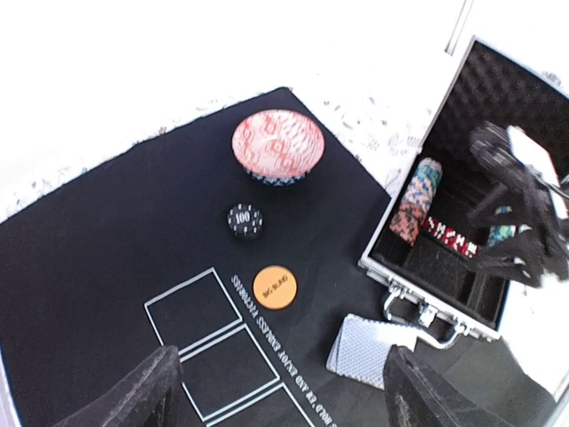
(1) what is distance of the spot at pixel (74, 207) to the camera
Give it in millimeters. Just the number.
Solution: 381
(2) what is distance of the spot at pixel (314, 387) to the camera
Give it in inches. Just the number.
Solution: 11.1
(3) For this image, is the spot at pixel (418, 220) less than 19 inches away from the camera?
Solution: yes
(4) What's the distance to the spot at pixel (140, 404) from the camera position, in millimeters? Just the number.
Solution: 61
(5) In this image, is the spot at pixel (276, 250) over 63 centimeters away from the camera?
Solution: no
